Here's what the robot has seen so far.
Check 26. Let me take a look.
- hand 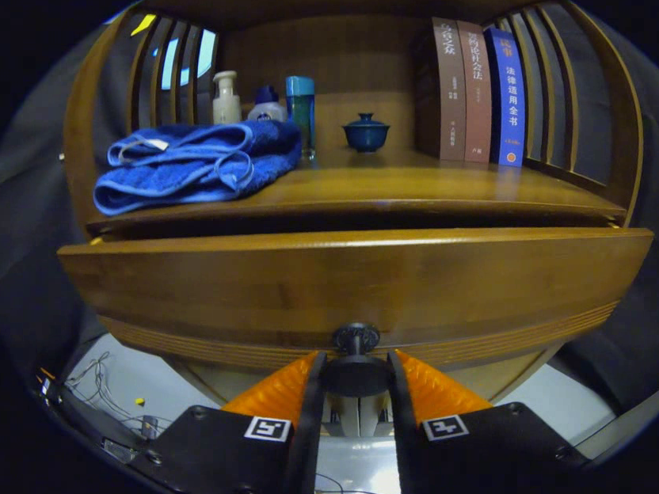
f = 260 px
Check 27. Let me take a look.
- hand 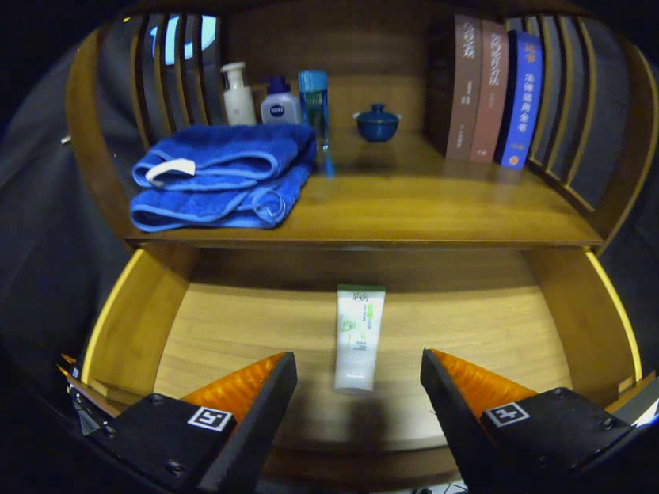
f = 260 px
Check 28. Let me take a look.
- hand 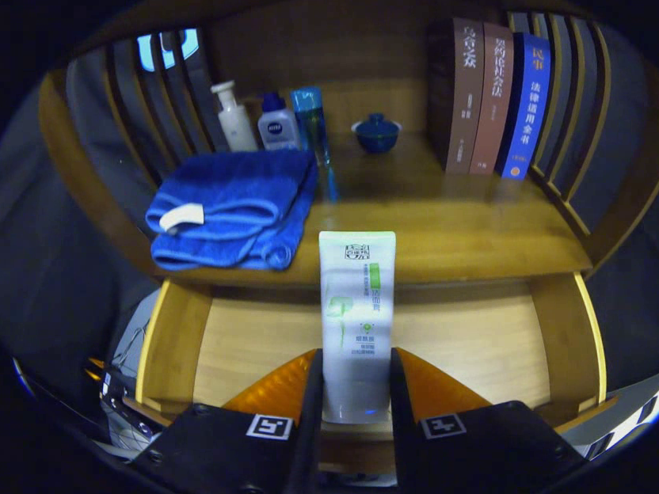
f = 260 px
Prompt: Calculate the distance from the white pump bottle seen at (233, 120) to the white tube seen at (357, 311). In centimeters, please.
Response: 35.3

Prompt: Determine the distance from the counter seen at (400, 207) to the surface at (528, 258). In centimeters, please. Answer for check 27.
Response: 24.9

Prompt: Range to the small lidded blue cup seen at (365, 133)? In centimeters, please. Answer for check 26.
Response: 32.9

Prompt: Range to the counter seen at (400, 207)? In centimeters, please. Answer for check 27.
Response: 22.8

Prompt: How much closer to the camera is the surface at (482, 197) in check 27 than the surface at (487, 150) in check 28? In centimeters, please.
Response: 4.5

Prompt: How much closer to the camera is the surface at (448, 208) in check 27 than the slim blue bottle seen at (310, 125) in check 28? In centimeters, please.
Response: 9.5

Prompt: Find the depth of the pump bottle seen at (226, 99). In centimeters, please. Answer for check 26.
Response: 30.7

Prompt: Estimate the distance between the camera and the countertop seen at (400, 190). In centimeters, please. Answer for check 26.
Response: 16.6

